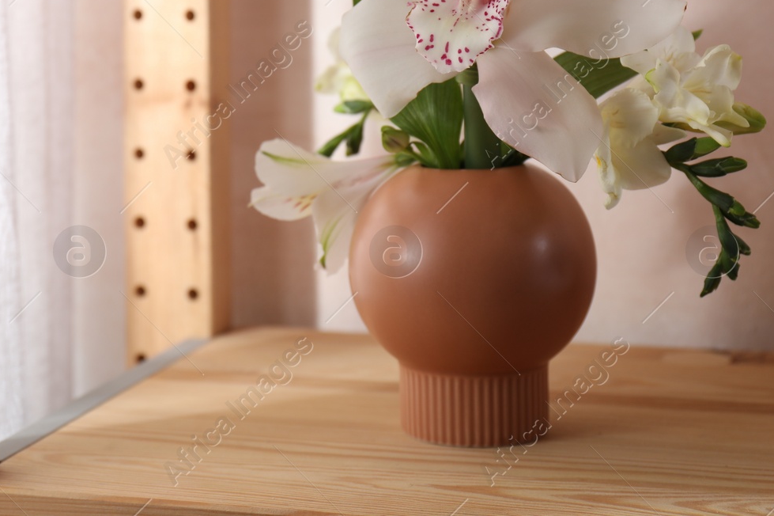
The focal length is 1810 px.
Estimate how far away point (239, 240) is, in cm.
89.5
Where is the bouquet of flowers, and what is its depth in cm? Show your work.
Position in the image: (513, 66)
Edges: (334, 47), (760, 112)
Size in the image = √((760 − 334)² + (112 − 47)²) = 431 px
Physical size ≈ 15.4 cm
Distance from the camera = focal length × physical size / size in the image = 1810 × 15.4 / 431 = 64.7 cm
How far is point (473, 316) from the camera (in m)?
0.657
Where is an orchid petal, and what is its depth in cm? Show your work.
Position in the image: (595, 9)
Edges: (507, 17), (684, 1)
Size in the image = √((684 − 507)² + (17 − 1)²) = 178 px
Physical size ≈ 6.3 cm
Distance from the camera = focal length × physical size / size in the image = 1810 × 6.3 / 178 = 64.1 cm
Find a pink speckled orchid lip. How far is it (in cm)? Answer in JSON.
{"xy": [461, 6], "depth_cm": 63.7}
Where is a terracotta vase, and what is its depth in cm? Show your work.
Position in the image: (472, 296)
Edges: (470, 172), (477, 445)
Size in the image = √((477 − 470)² + (445 − 172)²) = 273 px
Physical size ≈ 10.1 cm
Distance from the camera = focal length × physical size / size in the image = 1810 × 10.1 / 273 = 67.0 cm
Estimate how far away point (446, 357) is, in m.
0.668
